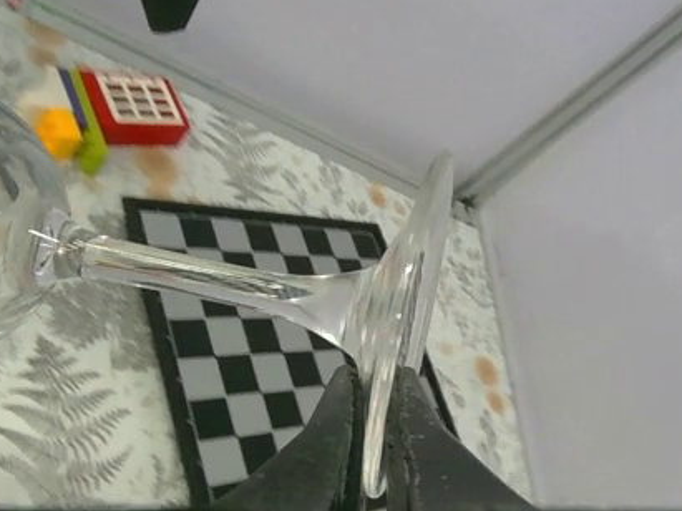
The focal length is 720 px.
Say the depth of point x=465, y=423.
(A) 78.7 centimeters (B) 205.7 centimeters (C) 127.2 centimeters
(A) 78.7 centimeters
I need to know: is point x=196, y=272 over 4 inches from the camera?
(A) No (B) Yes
(B) Yes
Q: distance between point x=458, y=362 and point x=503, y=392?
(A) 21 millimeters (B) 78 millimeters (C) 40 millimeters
(B) 78 millimeters
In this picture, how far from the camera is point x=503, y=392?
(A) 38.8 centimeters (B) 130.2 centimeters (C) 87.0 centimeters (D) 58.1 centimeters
(C) 87.0 centimeters
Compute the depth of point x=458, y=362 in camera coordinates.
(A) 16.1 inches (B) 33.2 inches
(B) 33.2 inches
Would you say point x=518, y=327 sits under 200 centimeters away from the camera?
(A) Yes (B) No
(A) Yes
